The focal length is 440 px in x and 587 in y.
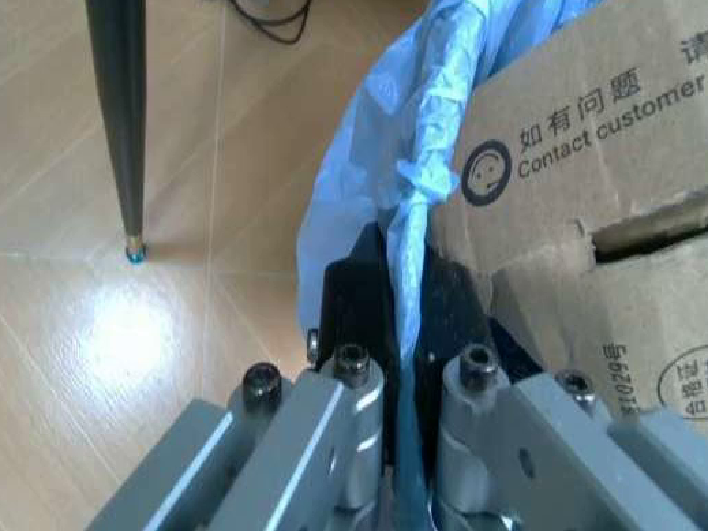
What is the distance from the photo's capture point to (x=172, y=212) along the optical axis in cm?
80.9

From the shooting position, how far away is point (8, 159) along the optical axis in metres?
0.742

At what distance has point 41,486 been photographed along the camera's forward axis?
0.686 m

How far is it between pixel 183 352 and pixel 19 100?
433mm

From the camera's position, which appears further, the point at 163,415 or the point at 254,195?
the point at 254,195

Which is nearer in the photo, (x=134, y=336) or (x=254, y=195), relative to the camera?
(x=134, y=336)

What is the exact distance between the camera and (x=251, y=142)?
2.871ft

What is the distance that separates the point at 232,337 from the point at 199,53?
425 millimetres

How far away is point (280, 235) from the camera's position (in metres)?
0.863

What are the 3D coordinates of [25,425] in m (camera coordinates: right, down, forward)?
(-0.510, 0.185, 0.692)

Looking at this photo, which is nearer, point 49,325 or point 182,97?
point 49,325

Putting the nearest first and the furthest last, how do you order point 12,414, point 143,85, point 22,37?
point 143,85
point 12,414
point 22,37

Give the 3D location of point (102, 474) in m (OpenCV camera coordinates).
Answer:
(-0.401, 0.250, 0.715)

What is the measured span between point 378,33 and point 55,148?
67.0cm

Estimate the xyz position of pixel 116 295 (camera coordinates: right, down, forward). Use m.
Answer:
(-0.405, 0.038, 0.760)

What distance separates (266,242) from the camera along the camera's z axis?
85.4cm

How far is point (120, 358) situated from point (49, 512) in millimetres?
193

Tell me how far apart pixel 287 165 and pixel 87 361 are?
1.426ft

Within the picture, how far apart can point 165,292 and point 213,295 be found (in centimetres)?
8.1

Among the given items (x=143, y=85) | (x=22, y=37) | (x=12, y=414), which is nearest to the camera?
(x=143, y=85)

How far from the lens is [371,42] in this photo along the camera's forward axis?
99.5 centimetres

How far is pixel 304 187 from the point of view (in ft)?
2.871

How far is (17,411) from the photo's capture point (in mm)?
692
